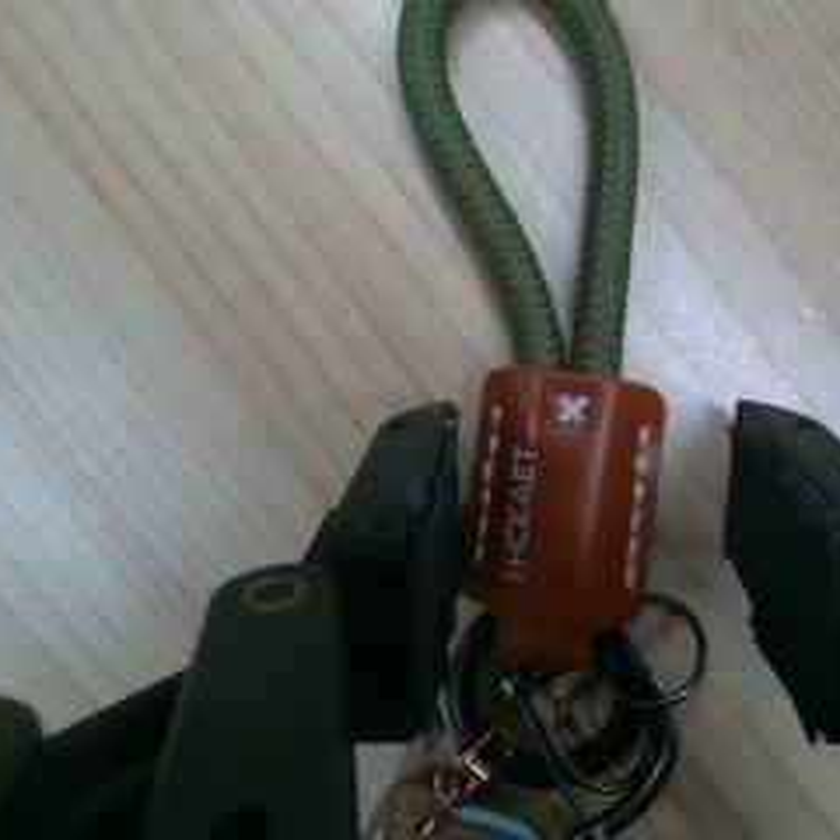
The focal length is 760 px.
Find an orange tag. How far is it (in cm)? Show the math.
Position in the image: (565, 467)
Edges: (544, 662), (575, 377)
Apparent size = √((575 − 544)² + (662 − 377)²) = 287 px
Physical size ≈ 3.8 cm
Distance from the camera = focal length × physical size ÷ apparent size = 760 × 3.8 ÷ 287 = 10.1 cm
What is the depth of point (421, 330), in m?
0.112
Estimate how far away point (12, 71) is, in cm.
11.4
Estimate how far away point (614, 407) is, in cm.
9.9
